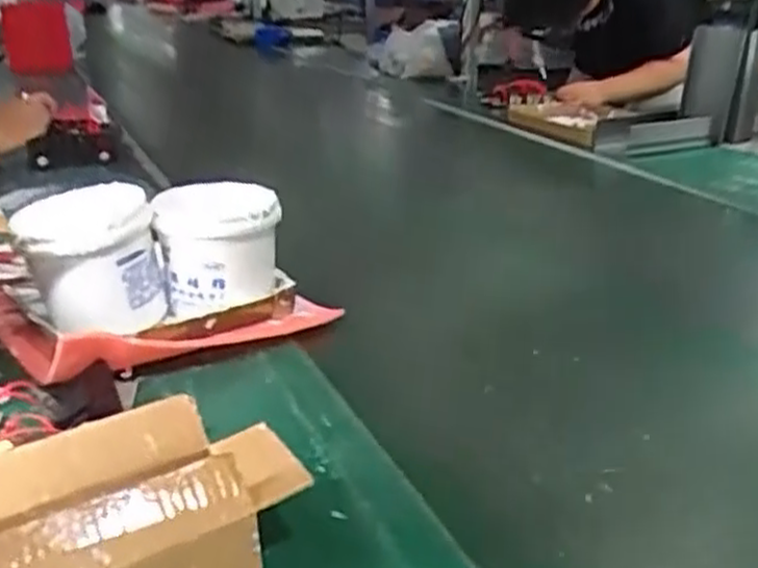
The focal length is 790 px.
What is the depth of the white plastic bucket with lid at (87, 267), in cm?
76.2
